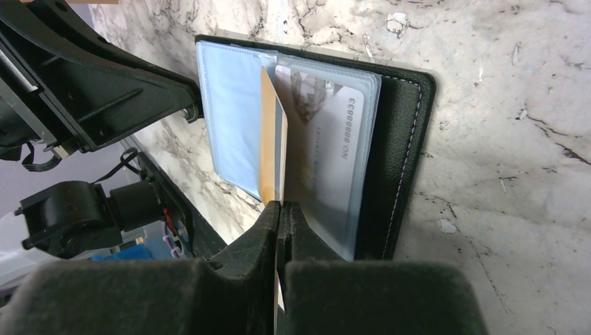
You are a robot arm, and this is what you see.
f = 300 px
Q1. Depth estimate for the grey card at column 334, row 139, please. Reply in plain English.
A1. It's roughly 127mm from the lens.

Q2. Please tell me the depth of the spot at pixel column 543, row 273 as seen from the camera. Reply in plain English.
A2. It's about 90mm away.

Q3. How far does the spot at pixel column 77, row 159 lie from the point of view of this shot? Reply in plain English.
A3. It's roughly 611mm from the lens.

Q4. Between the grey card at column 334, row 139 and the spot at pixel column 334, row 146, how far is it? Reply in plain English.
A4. Roughly 3mm.

